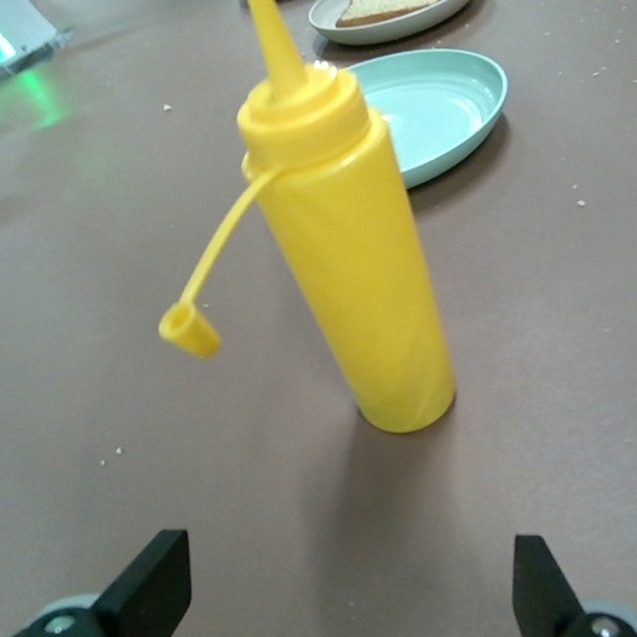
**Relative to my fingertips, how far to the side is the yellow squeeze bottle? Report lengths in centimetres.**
left 0.9 centimeters

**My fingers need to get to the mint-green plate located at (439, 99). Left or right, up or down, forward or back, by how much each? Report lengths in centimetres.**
right 5.1 centimeters, up 22.5 centimeters and forward 31.0 centimeters

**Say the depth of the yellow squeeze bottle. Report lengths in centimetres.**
15.6 centimeters

